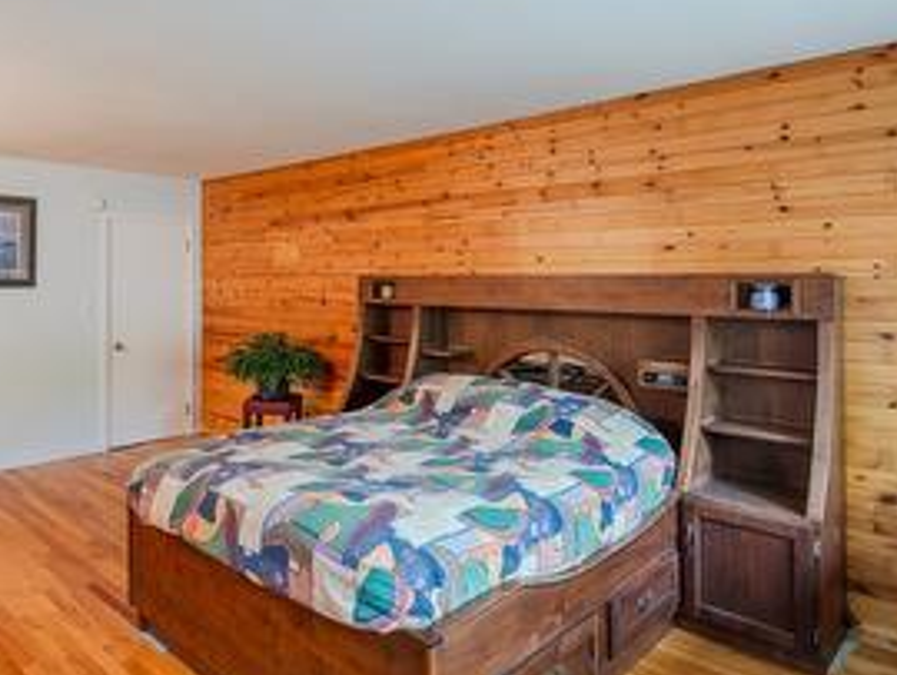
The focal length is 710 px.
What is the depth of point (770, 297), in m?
2.877
